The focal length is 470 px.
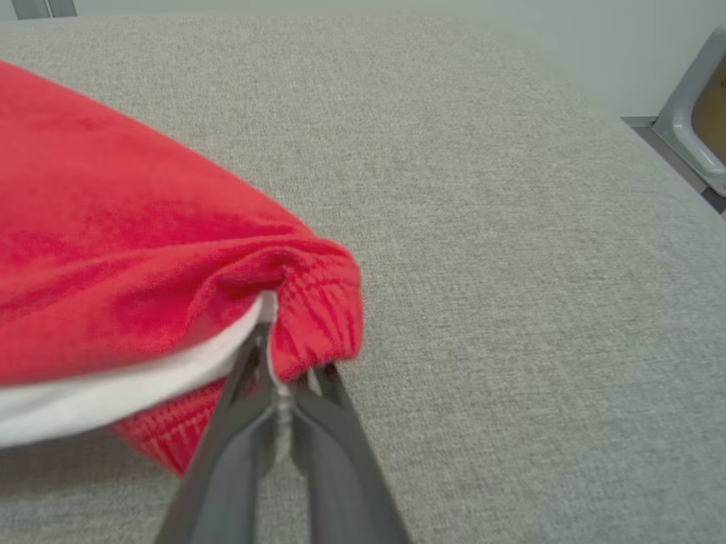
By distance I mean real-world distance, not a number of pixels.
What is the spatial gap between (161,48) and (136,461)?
0.234 metres

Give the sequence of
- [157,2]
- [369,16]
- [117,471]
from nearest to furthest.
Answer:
[117,471]
[369,16]
[157,2]

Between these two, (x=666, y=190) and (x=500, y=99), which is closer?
(x=666, y=190)

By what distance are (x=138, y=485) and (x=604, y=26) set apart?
2.753 feet

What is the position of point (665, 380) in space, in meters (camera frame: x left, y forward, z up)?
(-0.088, 0.156, -0.032)

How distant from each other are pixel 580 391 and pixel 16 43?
0.320 metres

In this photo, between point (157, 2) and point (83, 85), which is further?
point (157, 2)

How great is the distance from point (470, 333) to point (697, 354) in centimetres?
7.2

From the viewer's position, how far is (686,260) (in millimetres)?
197

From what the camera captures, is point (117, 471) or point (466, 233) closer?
point (117, 471)

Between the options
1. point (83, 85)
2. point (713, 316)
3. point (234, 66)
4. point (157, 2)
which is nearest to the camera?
point (713, 316)

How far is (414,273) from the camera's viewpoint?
0.167m

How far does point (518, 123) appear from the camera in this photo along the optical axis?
9.75 inches

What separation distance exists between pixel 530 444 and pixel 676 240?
11.7 centimetres

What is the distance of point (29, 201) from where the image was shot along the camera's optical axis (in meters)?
0.130

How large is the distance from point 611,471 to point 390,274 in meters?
0.081

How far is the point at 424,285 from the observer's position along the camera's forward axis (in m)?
0.164

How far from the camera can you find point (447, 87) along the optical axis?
26.5 cm

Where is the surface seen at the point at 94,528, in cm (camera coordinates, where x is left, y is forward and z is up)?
(6.3, 10.0, -6.2)

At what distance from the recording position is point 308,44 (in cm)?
28.2

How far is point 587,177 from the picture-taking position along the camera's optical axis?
22.3cm

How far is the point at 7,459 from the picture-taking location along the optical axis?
0.103 metres

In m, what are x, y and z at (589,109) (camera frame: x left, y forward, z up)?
(-0.114, 0.272, 0.083)
